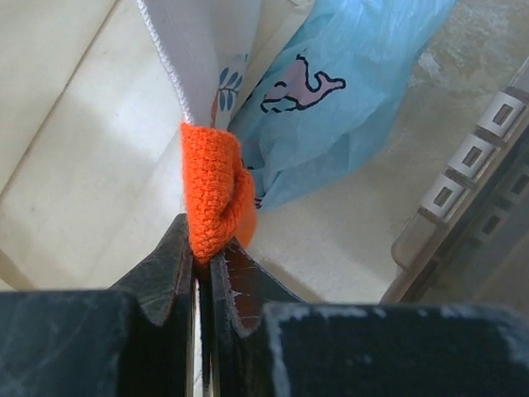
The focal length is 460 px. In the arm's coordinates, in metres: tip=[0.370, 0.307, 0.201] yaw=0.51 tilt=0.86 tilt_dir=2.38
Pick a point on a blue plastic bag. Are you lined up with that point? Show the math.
Blue plastic bag: pixel (318, 116)
Spot straight below the gripper: (291, 185)
Offset right in the image ≈ 0.026 m
Offset up in the image ≈ 0.042 m
Image right, in the arm's axes = (cos(yaw), sin(yaw)) = (cos(0.51), sin(0.51)) = (0.873, 0.488)
Image up, in the arm's axes = (-sin(yaw), cos(yaw)) = (-0.488, 0.873)
Move = offset right · image right + offset up · image up = 0.026 · (0.873, 0.488) + 0.042 · (-0.488, 0.873) = (0.002, 0.049) m
New position = tip + move = (0.370, 0.307) + (0.002, 0.049) = (0.372, 0.356) m
Distance to move = √(0.002² + 0.049²) = 0.049 m
Lined up (within 0.02 m)? 0.049 ≥ 0.02, so no
